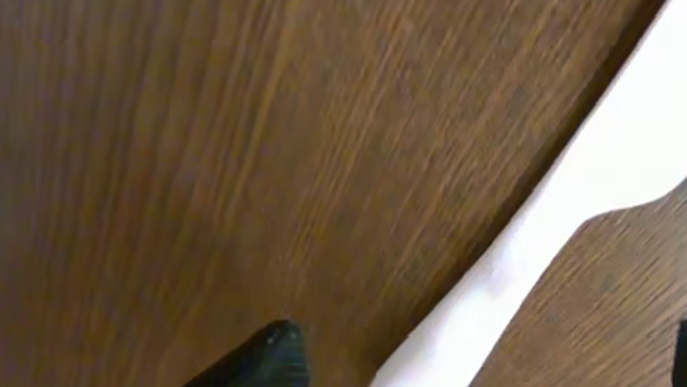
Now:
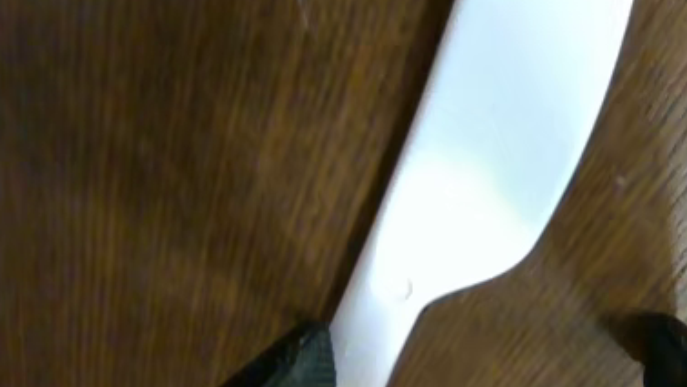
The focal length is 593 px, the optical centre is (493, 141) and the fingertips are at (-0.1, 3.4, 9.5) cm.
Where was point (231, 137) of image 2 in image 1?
[475, 76]
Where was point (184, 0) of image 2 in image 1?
out of view
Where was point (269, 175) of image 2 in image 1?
[495, 107]
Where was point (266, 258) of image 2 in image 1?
[472, 172]
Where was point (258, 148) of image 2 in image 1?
[493, 86]
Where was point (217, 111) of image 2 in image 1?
[471, 56]
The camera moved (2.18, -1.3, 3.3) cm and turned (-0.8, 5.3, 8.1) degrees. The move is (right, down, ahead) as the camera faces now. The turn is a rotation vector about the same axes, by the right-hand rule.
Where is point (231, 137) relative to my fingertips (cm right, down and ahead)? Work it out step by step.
Same point in image 1: (475, 76)
Lens distortion: small
Without the rotation = (475, 76) rotated by (0.8, -5.3, -8.1) degrees = (410, 74)
Parallax in x = 410 − 231 = 179 px
Pixels from centre = 410 − 493 = -83 px
Depth = (focal length × move right − pixels from centre × move ahead) / parallax = (593 × 2.18 − (-83) × 3.3) / 179 = (1292.74 − (-273.9)) / 179 = 1566.64 / 179 = 8.8 cm
Right of the camera = (x − centre x) × depth / focal length = (231 − 493) × 8.8 / 593 = -3.9 cm
Down from the camera = (y − centre y) × depth / focal length = (137 − 141) × 8.8 / 593 = -0.1 cm
Offset = (right, down, depth) − fingertips = (-3.9, -0.1, 8.8) − (-0.1, 3.4, 9.5) = (-3.8, -3.5, -0.7) cm
Between the fingers? no
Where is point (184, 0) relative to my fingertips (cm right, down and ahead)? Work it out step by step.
Same point in image 1: out of view, so can't triangulate
Estimated depth ≈ 7.6 cm
Right of the camera = (x − centre x) × depth / focal length = (184 − 493) × 7.6 / 593 = -4.0 cm
Down from the camera = (y − centre y) × depth / focal length = (0 − 141) × 7.6 / 593 = -1.8 cm
Offset = (right, down, depth) − fingertips = (-4.0, -1.8, 7.6) − (-0.1, 3.4, 9.5) = (-3.9, -5.2, -1.9) cm
Between the fingers? no
